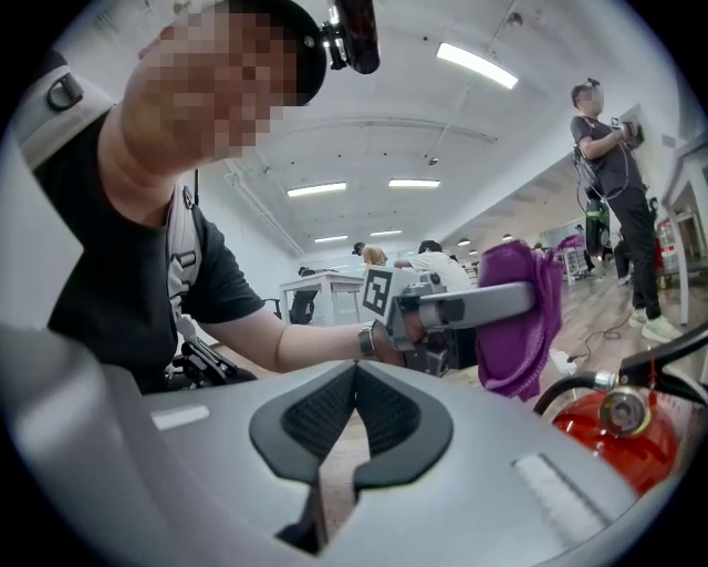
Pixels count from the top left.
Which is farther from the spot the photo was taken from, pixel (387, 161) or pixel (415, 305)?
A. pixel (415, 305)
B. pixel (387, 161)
B.

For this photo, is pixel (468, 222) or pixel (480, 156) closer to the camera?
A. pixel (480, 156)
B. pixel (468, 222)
A.

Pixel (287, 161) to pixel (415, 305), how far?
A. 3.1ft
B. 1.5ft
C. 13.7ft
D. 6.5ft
C.

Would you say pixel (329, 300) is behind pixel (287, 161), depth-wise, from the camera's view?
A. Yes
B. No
B.

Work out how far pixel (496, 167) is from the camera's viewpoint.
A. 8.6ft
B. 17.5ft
A.

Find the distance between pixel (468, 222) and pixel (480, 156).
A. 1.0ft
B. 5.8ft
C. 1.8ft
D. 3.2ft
B.

